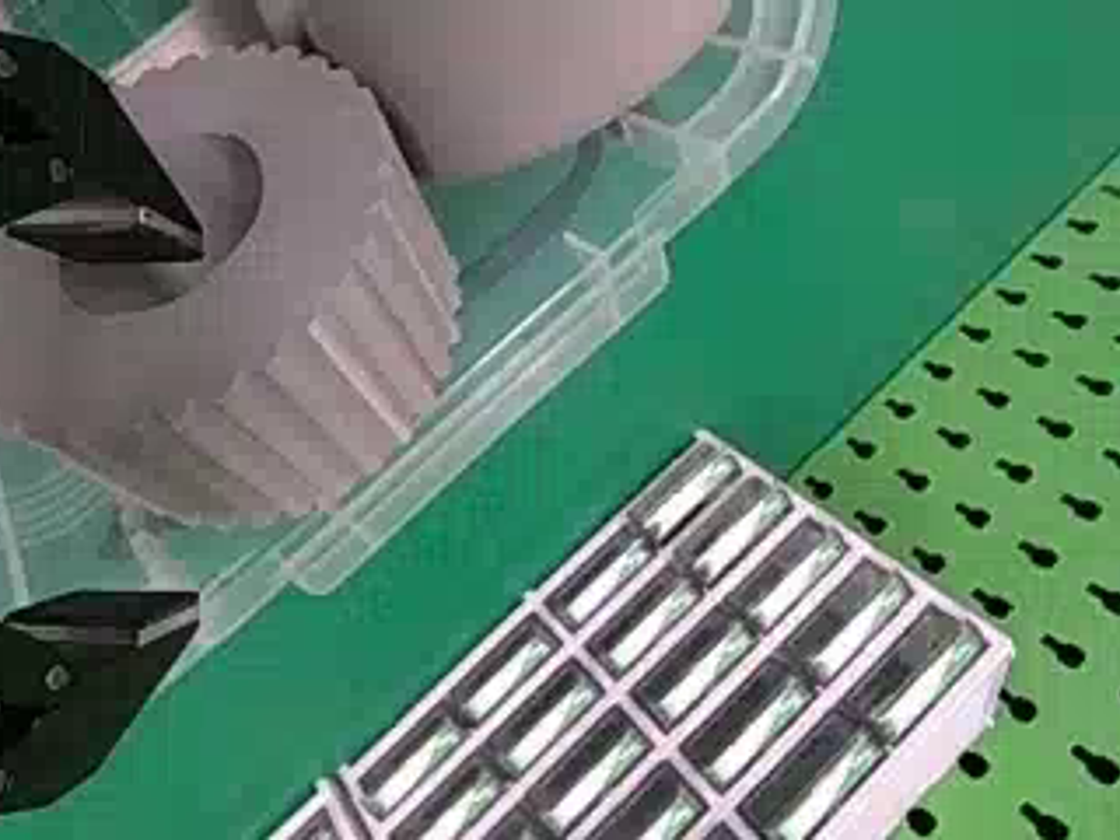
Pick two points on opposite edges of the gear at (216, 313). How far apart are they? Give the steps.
True span ≈ 9.0 cm
Edge pixels: (71, 456), (394, 140)
Span in pixels = √((394 − 71)² + (456 − 140)²) = 452 px
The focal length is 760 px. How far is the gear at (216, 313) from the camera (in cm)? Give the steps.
Depth = focal length × true span ÷ span in pixels = 760 × 9.0 ÷ 452 = 15.1 cm
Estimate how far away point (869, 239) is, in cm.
53.2
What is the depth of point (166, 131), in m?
0.174
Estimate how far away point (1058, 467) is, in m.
0.565
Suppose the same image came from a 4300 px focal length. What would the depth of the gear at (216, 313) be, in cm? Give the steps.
Depth = focal length × true span ÷ span in pixels = 4300 × 9.0 ÷ 452 = 85.6 cm
